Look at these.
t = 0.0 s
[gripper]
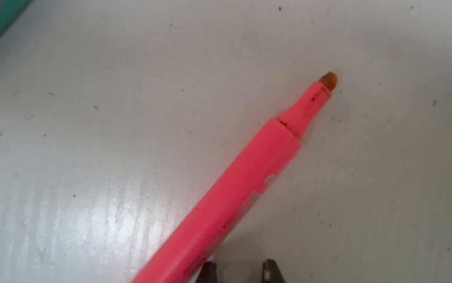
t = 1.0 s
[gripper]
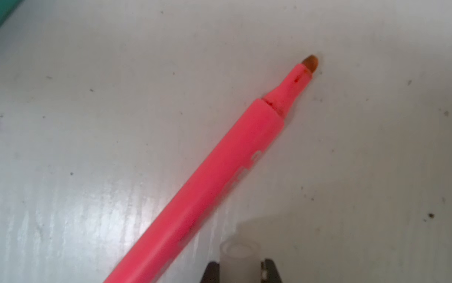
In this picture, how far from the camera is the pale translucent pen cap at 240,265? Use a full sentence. The pale translucent pen cap at 240,265 is at a depth of 3.8 inches.
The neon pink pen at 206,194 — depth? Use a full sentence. The camera sees the neon pink pen at 206,194 at a depth of 3.6 inches.
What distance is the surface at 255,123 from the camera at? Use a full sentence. In this image, the depth of the surface at 255,123 is roughly 3.5 inches.
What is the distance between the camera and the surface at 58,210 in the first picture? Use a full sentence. From the lens, the surface at 58,210 in the first picture is about 3.9 inches away.
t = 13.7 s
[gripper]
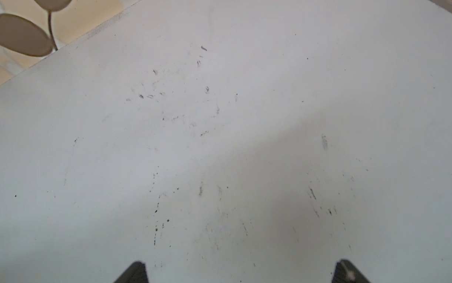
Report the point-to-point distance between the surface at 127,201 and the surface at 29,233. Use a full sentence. A straight line from the surface at 127,201 to the surface at 29,233 would be 4.6 inches long.
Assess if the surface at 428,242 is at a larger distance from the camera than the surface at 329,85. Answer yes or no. No.
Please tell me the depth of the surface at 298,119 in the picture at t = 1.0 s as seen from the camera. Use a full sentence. The surface at 298,119 in the picture at t = 1.0 s is at a depth of 3.9 inches.
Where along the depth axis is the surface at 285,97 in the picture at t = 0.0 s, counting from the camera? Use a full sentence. The depth of the surface at 285,97 in the picture at t = 0.0 s is 3.7 inches.
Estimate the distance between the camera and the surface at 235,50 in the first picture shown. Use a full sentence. Seen from the camera, the surface at 235,50 in the first picture shown lies at a depth of 3.7 inches.
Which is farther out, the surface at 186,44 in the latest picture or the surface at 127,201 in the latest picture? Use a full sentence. Checking the surface at 186,44 in the latest picture against the surface at 127,201 in the latest picture, the farther from the camera turns out to be the surface at 186,44 in the latest picture.
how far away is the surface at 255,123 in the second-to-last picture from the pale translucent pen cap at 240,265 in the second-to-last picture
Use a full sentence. The real-world distance between the pale translucent pen cap at 240,265 in the second-to-last picture and the surface at 255,123 in the second-to-last picture is approximately 2.0 inches.
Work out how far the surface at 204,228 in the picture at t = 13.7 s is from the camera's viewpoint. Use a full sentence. Seen from the camera, the surface at 204,228 in the picture at t = 13.7 s lies at a depth of 8.5 inches.
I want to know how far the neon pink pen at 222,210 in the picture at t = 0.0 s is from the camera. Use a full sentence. The neon pink pen at 222,210 in the picture at t = 0.0 s has a depth from the camera of 3.4 inches.
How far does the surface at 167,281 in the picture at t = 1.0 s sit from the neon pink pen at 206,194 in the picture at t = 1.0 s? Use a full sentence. The neon pink pen at 206,194 in the picture at t = 1.0 s and the surface at 167,281 in the picture at t = 1.0 s sit about 1.6 inches from each other.
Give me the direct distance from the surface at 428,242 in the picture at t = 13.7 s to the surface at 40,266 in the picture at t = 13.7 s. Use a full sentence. The Euclidean distance from the surface at 428,242 in the picture at t = 13.7 s to the surface at 40,266 in the picture at t = 13.7 s measures 12.9 inches.
